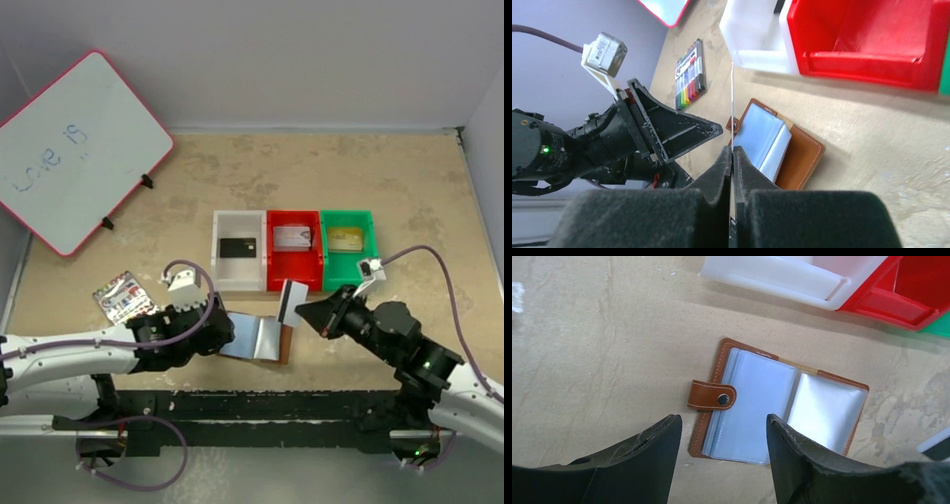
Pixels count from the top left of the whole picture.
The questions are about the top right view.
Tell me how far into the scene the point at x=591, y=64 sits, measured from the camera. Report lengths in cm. 24.6 centimeters
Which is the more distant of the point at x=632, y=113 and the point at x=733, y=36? the point at x=733, y=36
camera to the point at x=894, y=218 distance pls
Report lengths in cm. 18.5 centimeters
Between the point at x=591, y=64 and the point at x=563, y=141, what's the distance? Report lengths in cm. 8.9 centimeters
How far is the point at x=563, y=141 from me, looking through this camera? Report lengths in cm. 21.9 centimeters
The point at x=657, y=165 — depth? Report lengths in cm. 50.6 centimeters
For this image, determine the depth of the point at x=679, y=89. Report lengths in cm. 50.5 centimeters
